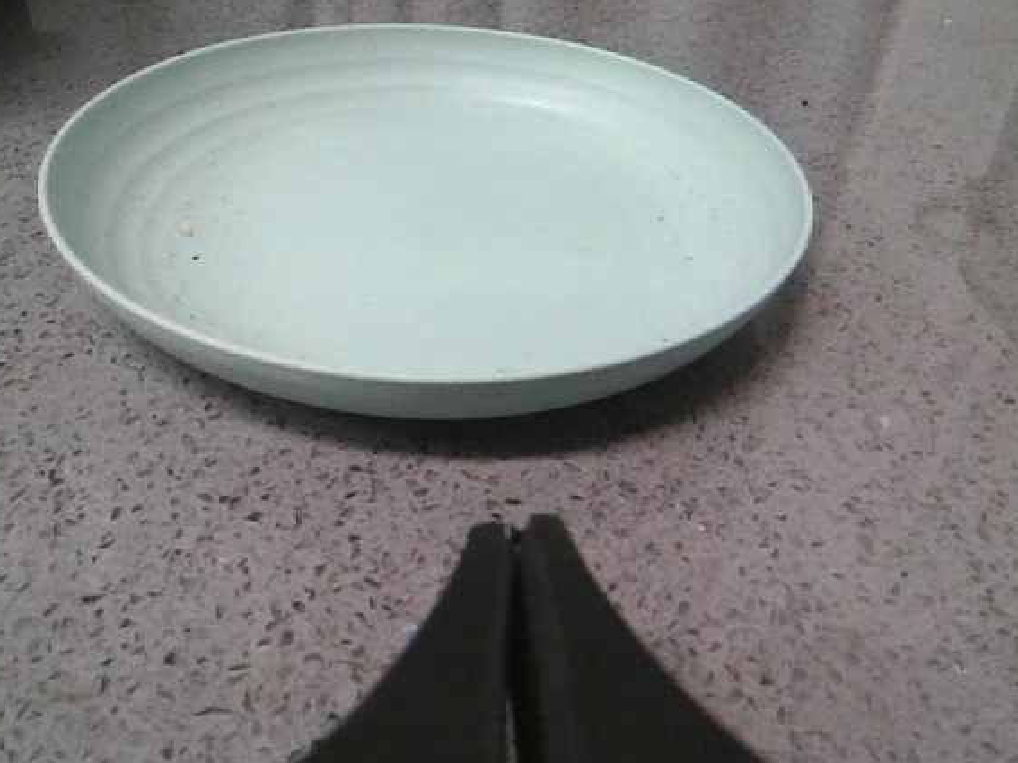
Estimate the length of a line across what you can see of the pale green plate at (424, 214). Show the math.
Real size ≈ 18.4 cm
Edge pixels: (39, 203), (808, 240)
Size in pixels = √((808 − 39)² + (240 − 203)²) = 770 px
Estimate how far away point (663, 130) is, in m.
0.295
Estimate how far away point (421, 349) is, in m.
0.215
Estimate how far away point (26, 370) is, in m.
0.202
